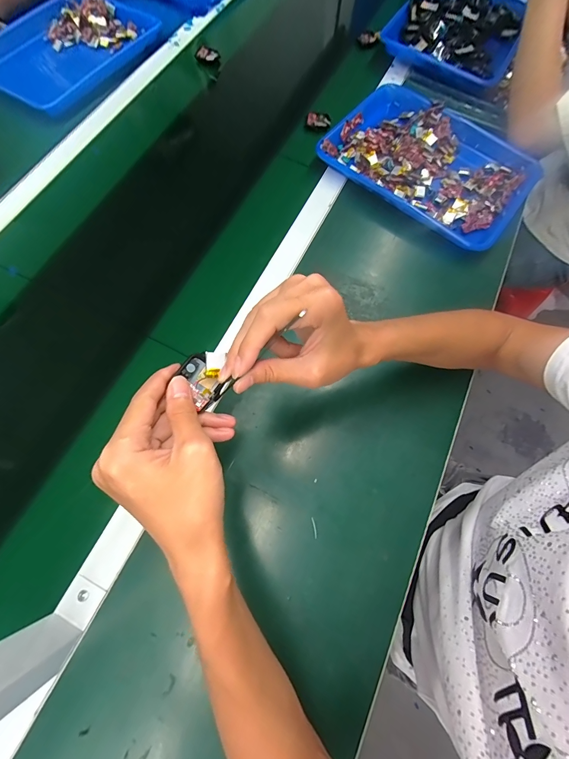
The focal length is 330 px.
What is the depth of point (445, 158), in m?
0.567
